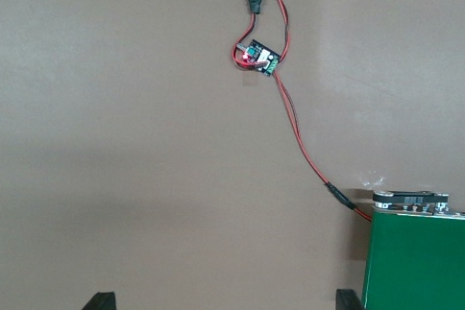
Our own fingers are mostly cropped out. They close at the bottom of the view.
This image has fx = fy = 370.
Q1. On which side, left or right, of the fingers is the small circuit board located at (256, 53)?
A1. right

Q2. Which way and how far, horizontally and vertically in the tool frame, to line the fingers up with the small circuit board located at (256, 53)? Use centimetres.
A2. 2 centimetres to the right; 18 centimetres up

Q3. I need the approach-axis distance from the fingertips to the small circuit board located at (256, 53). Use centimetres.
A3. roughly 40 centimetres

